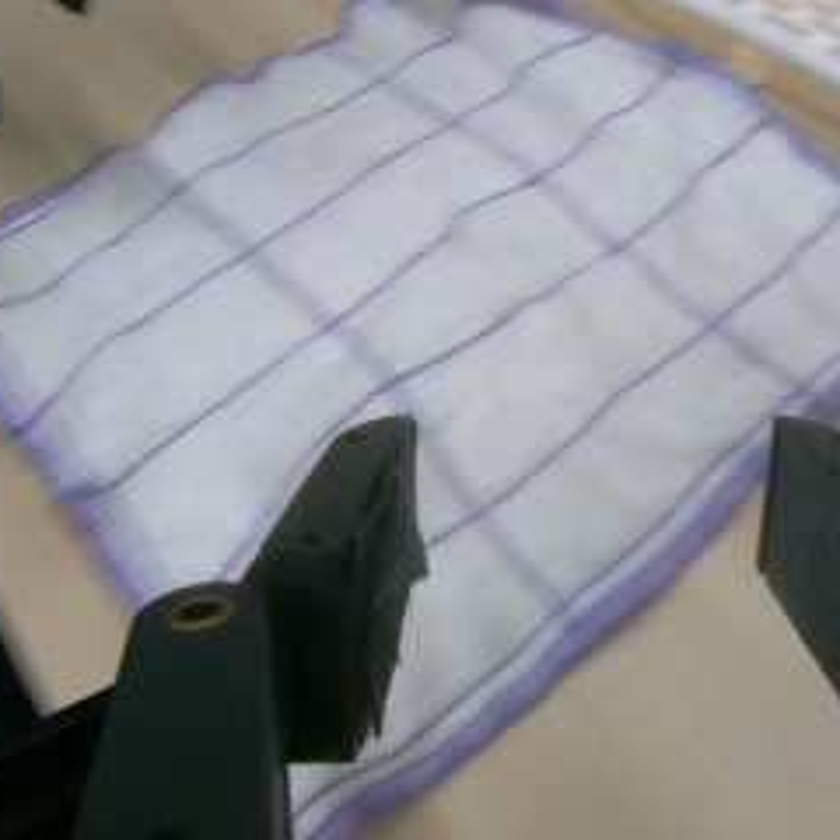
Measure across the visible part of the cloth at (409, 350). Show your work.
Physical span ≈ 26.8 cm
Edge pixels: (108, 574), (754, 94)
Span in pixels = √((754 - 108)² + (574 - 94)²) = 805 px
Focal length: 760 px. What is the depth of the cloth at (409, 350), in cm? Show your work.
Depth = focal length · physical span / span in pixels = 760 · 26.8 / 805 = 25.3 cm
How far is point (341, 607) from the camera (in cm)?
6.9
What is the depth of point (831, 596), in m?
0.083
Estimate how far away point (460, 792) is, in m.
0.166
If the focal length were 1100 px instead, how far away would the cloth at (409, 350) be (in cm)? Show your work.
Depth = focal length · physical span / span in pixels = 1100 · 26.8 / 805 = 36.6 cm
